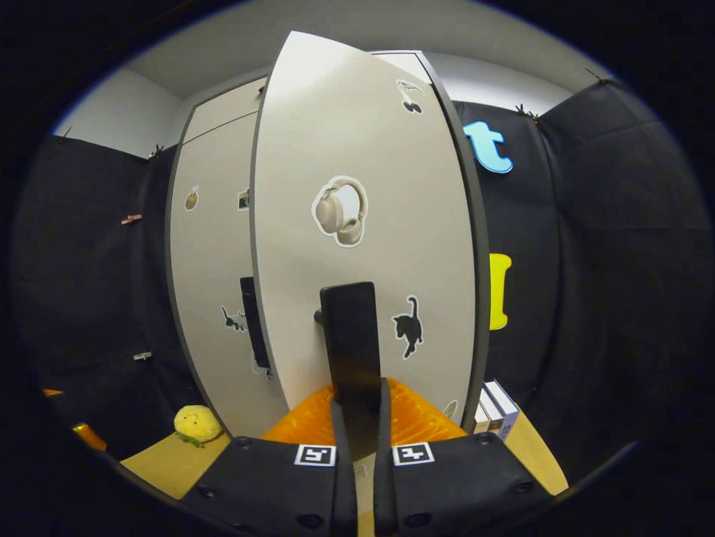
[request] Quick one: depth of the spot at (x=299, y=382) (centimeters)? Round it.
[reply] 12
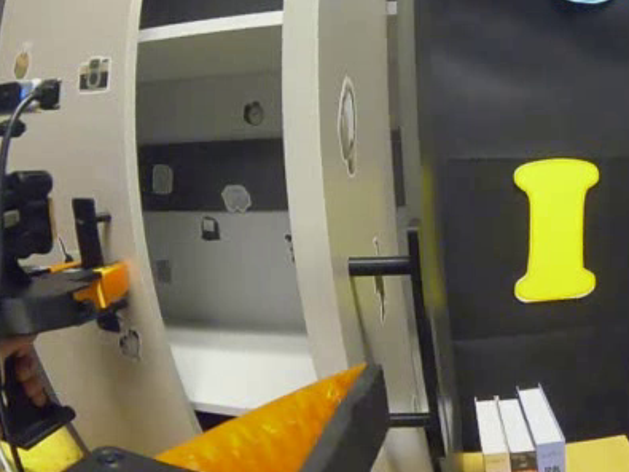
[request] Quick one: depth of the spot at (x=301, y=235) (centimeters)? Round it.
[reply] 18
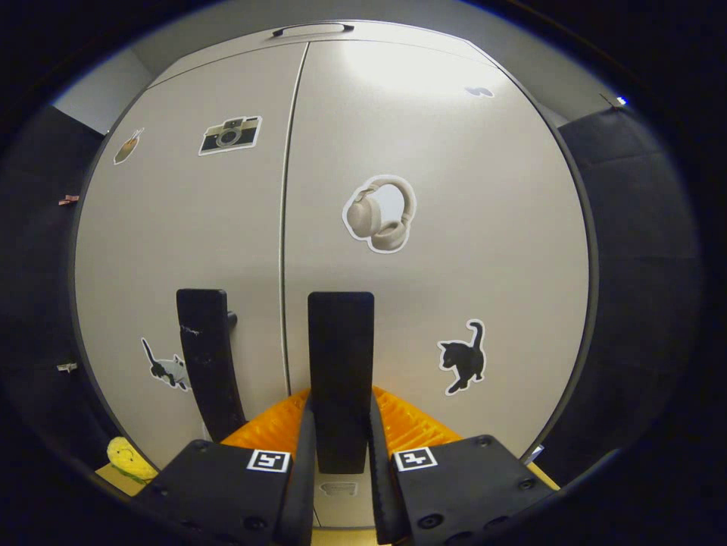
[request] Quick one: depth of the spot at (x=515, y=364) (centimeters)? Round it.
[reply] 15
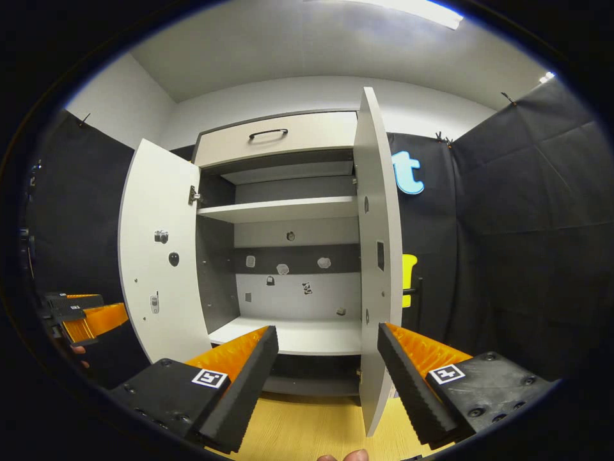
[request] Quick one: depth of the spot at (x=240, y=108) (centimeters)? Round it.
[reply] 110
